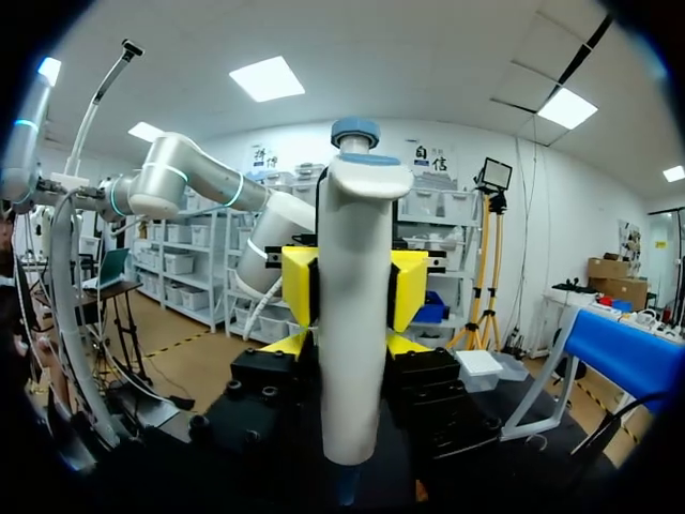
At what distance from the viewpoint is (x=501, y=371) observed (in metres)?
0.401

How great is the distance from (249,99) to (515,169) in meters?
3.173

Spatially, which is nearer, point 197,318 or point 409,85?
point 409,85

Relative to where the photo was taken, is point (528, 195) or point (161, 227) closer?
point (528, 195)

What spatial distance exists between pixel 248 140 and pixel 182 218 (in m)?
1.592

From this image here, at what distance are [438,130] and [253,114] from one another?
2.250m

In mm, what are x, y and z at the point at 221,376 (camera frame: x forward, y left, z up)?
(1388, 1003, -1005)

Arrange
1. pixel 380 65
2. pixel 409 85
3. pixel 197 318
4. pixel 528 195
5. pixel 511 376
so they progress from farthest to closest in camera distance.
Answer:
pixel 197 318, pixel 528 195, pixel 409 85, pixel 380 65, pixel 511 376

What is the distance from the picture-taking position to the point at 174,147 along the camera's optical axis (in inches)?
13.22

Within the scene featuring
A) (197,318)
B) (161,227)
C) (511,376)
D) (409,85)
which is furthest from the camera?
(161,227)

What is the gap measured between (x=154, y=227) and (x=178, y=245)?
2.819 feet

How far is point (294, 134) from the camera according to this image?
2524mm

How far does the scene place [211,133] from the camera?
264.7 centimetres

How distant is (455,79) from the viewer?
4.658 feet

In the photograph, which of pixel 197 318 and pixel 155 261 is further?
pixel 155 261

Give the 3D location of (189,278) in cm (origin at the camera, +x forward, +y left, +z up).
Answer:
(230.8, 195.6, -35.8)

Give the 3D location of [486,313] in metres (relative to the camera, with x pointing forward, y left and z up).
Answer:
(1.671, -1.234, -0.558)

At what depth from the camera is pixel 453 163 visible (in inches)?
85.09

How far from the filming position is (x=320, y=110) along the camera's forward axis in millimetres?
2267

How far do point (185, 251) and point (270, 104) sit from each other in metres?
2.392

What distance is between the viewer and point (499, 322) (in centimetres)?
202.9

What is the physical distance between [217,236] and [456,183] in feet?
9.024

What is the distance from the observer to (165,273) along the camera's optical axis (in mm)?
2340
